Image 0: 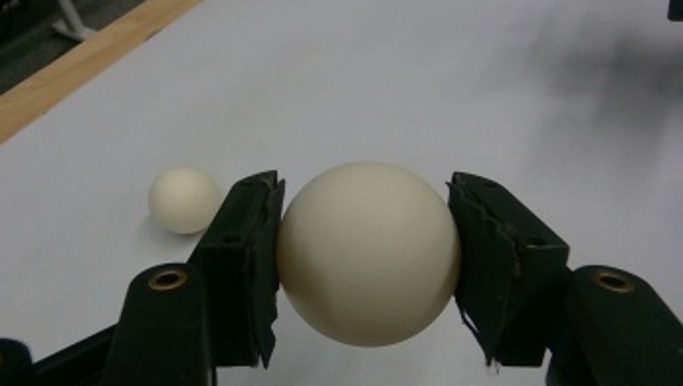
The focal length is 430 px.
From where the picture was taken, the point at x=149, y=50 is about 39.2 centimeters away.
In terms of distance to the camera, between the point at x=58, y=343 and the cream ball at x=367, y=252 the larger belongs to the point at x=58, y=343.
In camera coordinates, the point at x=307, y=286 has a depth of 7.6 centimeters.
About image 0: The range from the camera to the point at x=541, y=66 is 34.8 centimeters.
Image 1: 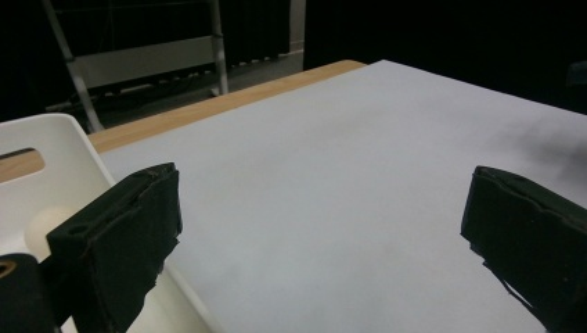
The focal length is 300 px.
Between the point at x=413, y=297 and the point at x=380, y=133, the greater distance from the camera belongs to the point at x=380, y=133.
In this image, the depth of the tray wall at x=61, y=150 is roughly 23.2 centimeters.
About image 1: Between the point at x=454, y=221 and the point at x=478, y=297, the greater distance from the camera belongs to the point at x=454, y=221.
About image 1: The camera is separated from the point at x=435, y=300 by 21.4 centimeters.
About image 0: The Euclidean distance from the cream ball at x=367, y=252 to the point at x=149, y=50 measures 39.5 centimeters.
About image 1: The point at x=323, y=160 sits 35.2 centimeters from the camera.
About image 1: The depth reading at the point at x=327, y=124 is 42.5 centimeters.
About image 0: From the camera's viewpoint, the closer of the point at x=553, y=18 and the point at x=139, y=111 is the point at x=139, y=111.
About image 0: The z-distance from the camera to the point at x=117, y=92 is 35.1 centimeters.
